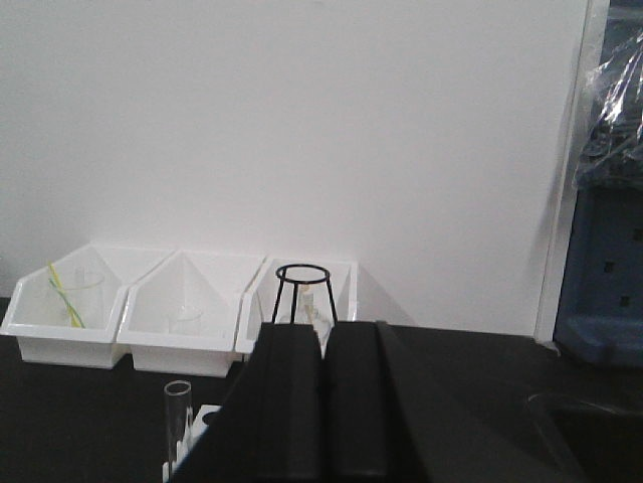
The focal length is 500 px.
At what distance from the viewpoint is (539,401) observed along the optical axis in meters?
0.666

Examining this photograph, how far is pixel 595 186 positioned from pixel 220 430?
75.4cm

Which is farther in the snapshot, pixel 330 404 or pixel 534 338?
pixel 534 338

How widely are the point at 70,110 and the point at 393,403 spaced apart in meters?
0.879

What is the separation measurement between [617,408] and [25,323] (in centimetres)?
80.3

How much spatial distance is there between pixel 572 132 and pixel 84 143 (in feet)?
2.548

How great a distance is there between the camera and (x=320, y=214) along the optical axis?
83.5 centimetres

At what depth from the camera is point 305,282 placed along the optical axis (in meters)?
0.698

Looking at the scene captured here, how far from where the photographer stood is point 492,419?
626mm

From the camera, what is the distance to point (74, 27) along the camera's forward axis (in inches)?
31.18

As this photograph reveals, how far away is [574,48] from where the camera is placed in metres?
0.749

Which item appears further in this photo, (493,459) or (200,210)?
(200,210)

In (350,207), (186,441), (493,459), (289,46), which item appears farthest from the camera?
(350,207)

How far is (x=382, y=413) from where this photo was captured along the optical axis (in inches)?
3.41

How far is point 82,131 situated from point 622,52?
2.749 feet

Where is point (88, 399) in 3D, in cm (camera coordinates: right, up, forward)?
(-28.7, -21.7, 62.3)

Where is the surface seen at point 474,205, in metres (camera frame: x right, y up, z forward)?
(0.250, 0.032, 0.813)

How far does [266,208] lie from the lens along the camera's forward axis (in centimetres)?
83.9

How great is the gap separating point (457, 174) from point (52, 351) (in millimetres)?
650

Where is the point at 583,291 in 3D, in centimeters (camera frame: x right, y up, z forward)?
(42.0, -10.6, 80.4)

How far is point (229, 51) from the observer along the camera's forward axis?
78.4 cm

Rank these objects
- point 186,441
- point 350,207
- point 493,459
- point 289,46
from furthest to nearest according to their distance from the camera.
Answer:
point 350,207
point 289,46
point 186,441
point 493,459

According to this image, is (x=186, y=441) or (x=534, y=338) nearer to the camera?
(x=186, y=441)
